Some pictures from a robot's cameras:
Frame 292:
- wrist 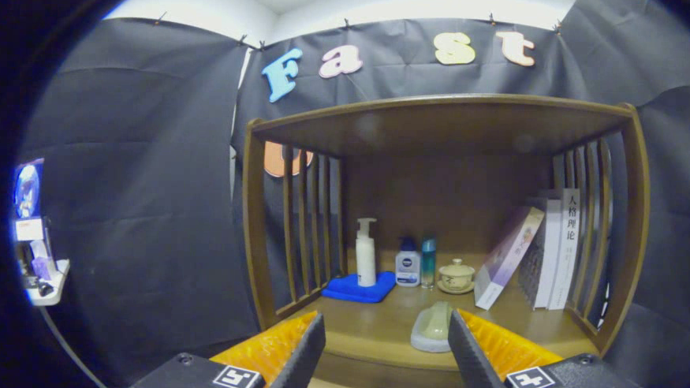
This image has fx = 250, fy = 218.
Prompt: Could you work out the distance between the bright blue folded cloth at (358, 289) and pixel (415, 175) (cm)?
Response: The distance is about 34.0 centimeters.

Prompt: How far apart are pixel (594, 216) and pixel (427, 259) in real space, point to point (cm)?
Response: Looks like 38.9 centimeters.

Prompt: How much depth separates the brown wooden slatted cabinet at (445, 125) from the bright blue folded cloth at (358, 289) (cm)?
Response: Roughly 16.6 centimeters farther from the camera.

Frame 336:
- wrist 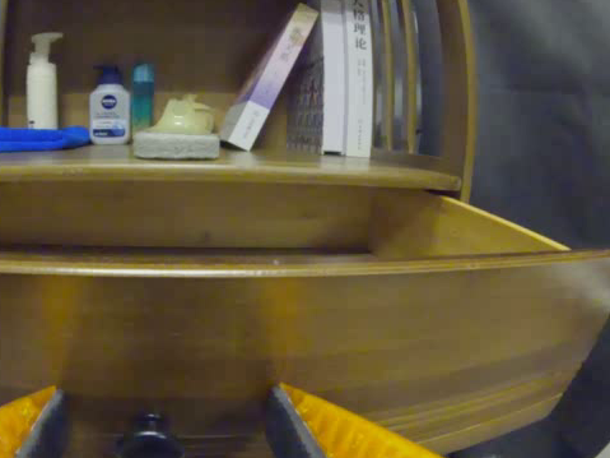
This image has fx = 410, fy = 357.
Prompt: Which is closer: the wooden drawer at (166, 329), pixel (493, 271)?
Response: The wooden drawer at (166, 329) is the nearer one.

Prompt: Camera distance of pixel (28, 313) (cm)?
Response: Approximately 11.1 centimeters.

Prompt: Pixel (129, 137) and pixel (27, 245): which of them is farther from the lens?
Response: Probably pixel (129, 137).

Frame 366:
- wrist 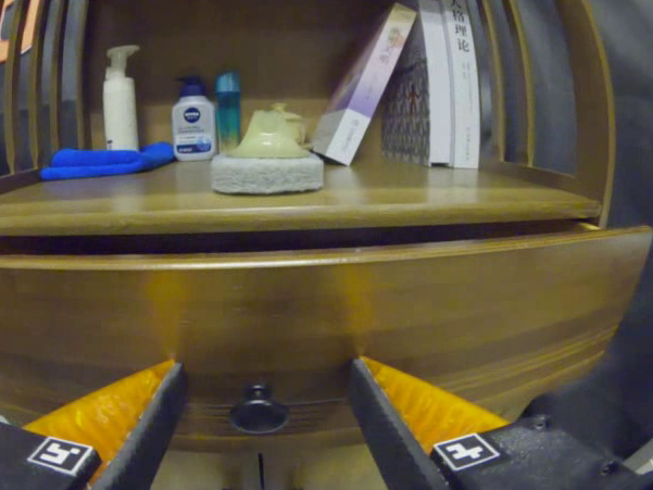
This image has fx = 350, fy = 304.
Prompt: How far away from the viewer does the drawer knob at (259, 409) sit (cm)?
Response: Close to 13.6 centimeters.

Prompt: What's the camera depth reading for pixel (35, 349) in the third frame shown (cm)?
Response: It's roughly 12.4 centimeters from the lens.

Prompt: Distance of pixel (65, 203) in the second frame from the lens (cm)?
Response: Around 37.1 centimeters.

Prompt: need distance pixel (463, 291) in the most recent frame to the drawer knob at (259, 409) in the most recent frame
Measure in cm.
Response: Around 10.9 centimeters.

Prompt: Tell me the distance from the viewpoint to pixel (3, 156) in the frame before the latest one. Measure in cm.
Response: Depth: 35.0 centimeters.

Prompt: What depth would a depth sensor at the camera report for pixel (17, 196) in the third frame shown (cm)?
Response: Pixel (17, 196) in the third frame shown sits about 21.1 centimeters away.

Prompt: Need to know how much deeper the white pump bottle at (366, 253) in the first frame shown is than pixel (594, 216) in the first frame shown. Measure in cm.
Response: Something like 31.8 centimeters.

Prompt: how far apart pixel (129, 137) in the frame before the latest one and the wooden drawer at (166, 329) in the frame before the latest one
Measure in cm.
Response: Roughly 51.6 centimeters in a straight line.

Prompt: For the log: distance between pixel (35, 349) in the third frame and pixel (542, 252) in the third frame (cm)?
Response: Best guess: 26.8 centimeters.

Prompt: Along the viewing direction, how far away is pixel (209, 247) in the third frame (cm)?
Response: Depth: 15.6 centimeters.

